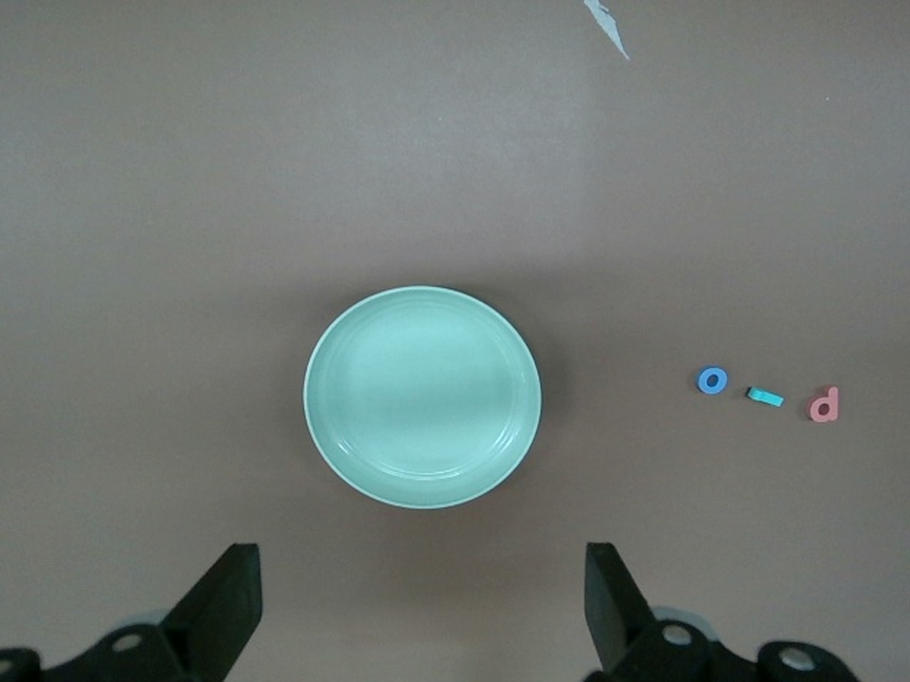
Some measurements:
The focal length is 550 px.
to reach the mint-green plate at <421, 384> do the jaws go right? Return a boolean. False
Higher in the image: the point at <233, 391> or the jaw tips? The point at <233, 391>
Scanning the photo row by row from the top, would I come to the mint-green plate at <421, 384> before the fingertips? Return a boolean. True
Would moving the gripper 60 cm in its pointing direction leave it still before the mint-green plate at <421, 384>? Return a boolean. False
